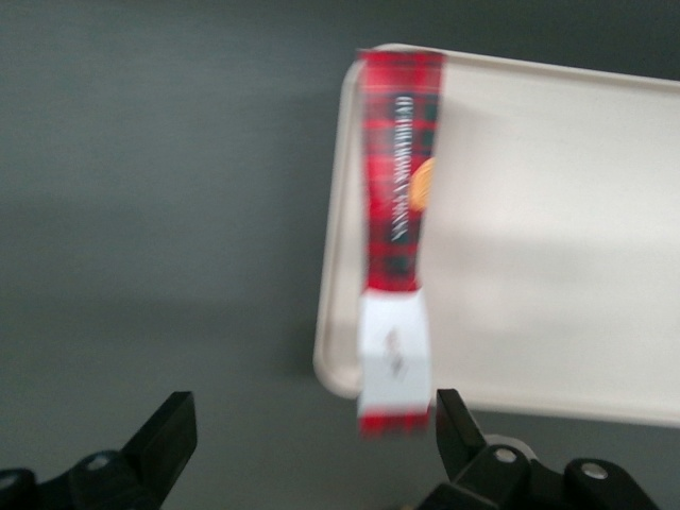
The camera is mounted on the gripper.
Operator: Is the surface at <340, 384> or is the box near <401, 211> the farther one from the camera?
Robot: surface at <340, 384>
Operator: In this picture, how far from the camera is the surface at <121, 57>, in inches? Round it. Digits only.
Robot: 11
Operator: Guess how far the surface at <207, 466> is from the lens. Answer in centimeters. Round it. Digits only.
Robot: 35
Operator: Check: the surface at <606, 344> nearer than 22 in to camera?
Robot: Yep.
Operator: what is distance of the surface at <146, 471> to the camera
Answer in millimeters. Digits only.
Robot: 113
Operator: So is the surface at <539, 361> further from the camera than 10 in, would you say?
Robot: Yep.
